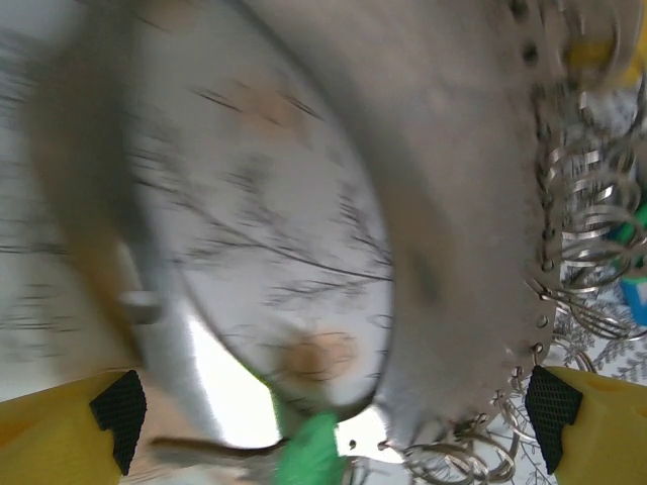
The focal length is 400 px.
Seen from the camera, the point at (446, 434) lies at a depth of 13.3 centimetres.
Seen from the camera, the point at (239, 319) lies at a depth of 10.2 centimetres.
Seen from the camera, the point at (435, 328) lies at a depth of 11.7 centimetres.
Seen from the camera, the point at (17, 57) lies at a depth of 7.4 centimetres.
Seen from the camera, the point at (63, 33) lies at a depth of 7.4 centimetres.
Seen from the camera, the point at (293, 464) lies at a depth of 10.0 centimetres.
